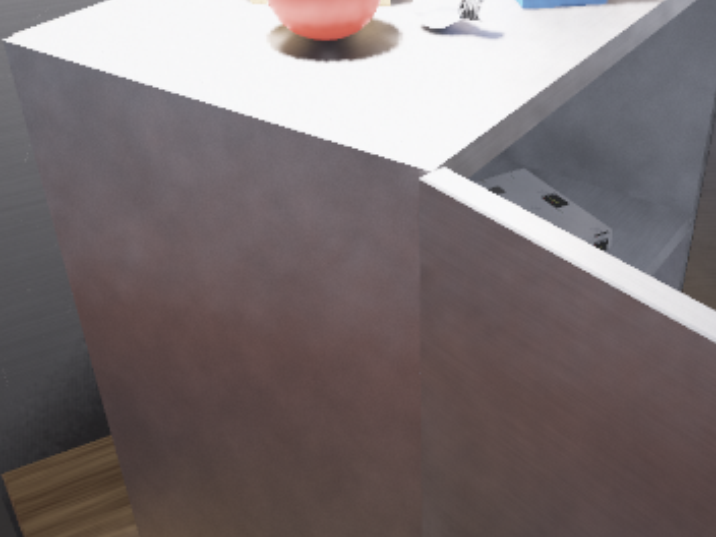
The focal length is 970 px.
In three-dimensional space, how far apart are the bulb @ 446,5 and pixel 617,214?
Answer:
32.5 cm.
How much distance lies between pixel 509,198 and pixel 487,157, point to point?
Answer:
34.6 cm.
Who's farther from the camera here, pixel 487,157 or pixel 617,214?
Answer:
Pixel 617,214.
